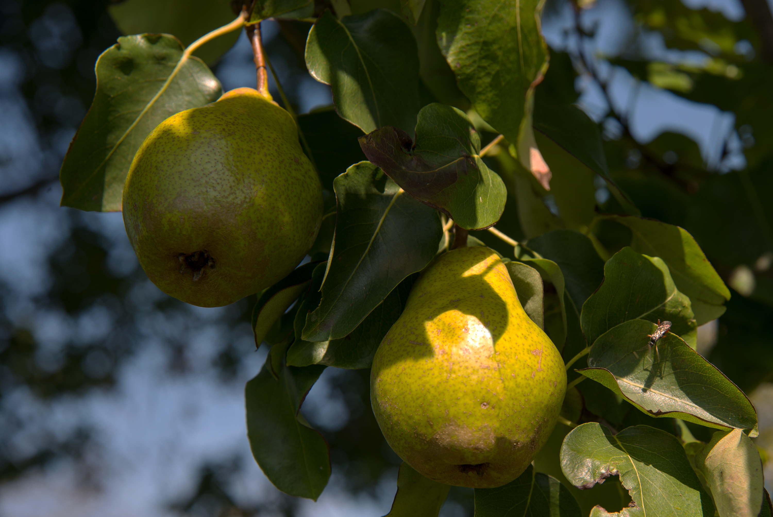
(1) Is the pear stem @ (x=259, y=59) less than 40 cm away from where the picture was taken?
Solution: Yes
(2) Work out how far the pear @ (x=468, y=376) is from the green leaf @ (x=370, y=249). Measure in cm.
Solution: 6.0
(3) Of the two, the surface at (x=523, y=395) and the surface at (x=484, y=77), which one is farther back?
Solution: surface at (x=484, y=77)
(4) How far away does the green leaf @ (x=370, y=249) sit from the point where this was shot, in cm?
Solution: 24.6
(5) which is deeper the pear @ (x=468, y=376) or the surface at (x=172, y=80)
Solution: surface at (x=172, y=80)
(6) Tell me how far into the scene the surface at (x=517, y=439) sits, measured from the camera. Measure in cm.
Solution: 21.5
(7) How far apart are the pear stem @ (x=259, y=59) and the surface at (x=517, y=439) in real space, point to point, in cm?
Solution: 19.5
